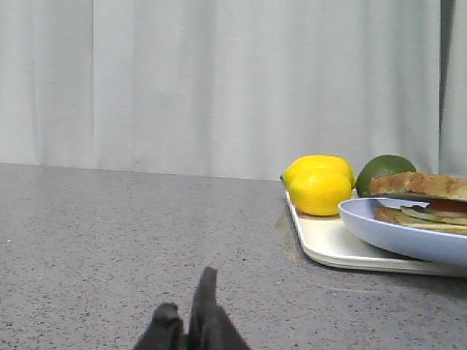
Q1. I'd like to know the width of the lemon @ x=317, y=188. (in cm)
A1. Close to 6.8 centimeters.

